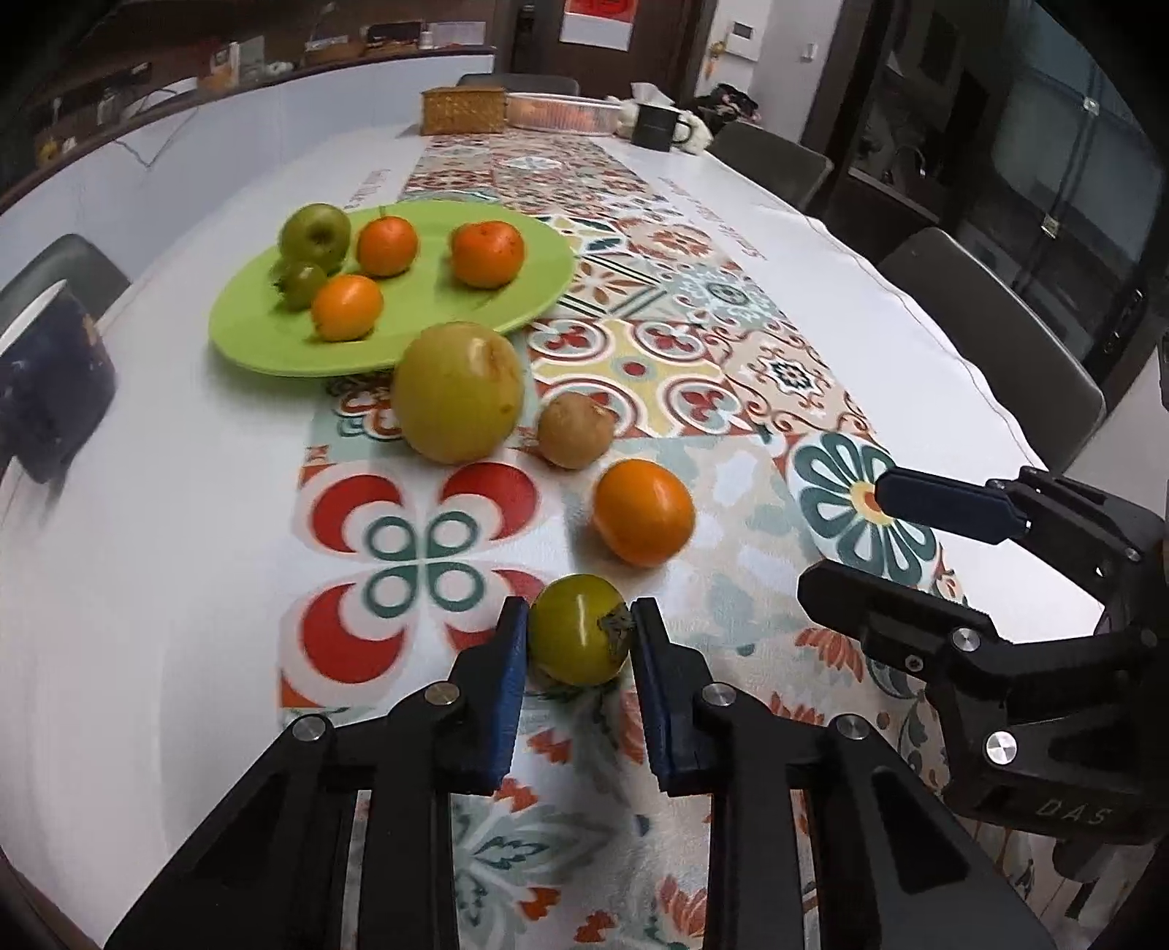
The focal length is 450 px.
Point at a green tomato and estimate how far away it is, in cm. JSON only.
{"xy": [579, 638], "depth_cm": 10.6}
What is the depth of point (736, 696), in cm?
7.7
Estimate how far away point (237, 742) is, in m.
0.092
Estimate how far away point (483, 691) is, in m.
0.084
